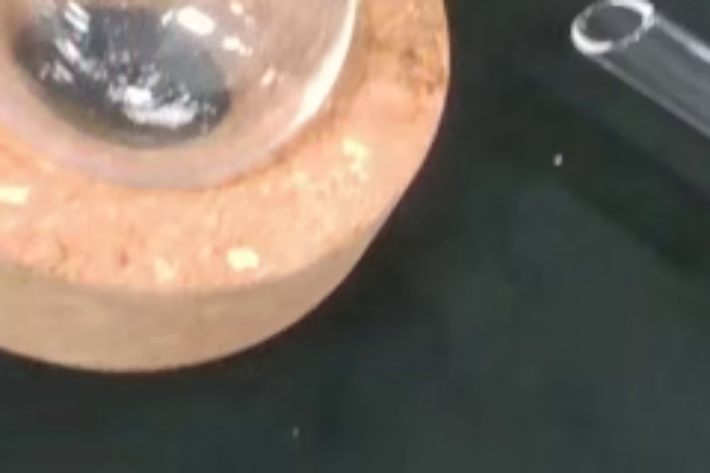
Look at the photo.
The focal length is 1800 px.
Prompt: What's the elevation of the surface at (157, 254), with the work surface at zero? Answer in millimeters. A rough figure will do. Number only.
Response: 28

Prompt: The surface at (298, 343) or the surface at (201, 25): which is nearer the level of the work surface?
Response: surface at (298, 343)

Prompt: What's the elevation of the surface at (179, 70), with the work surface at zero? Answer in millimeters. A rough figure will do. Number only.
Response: 36

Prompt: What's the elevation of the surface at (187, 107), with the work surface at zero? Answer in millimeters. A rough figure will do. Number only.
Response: 33

